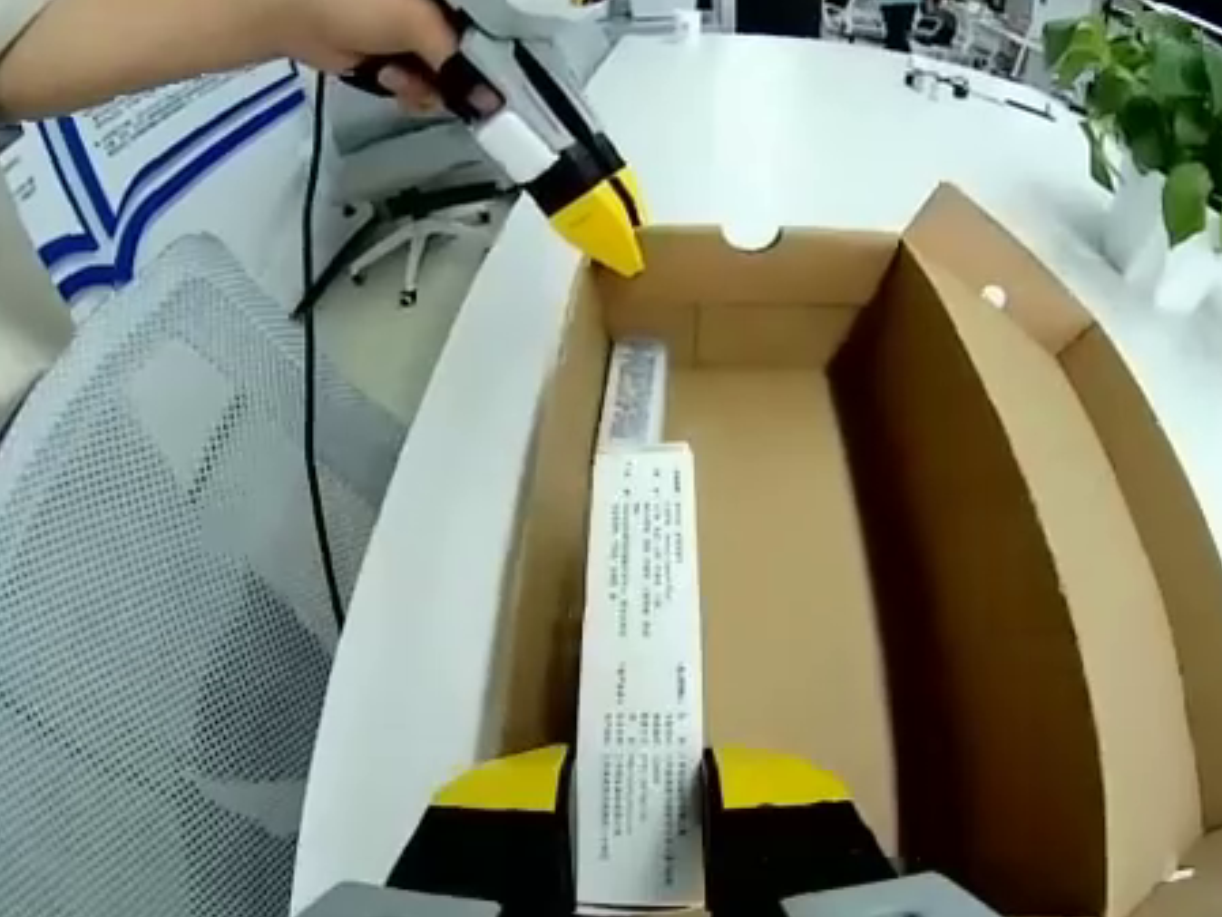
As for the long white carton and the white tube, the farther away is the white tube.
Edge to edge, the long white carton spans 1 inch.
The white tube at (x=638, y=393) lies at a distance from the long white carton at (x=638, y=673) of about 7 inches.
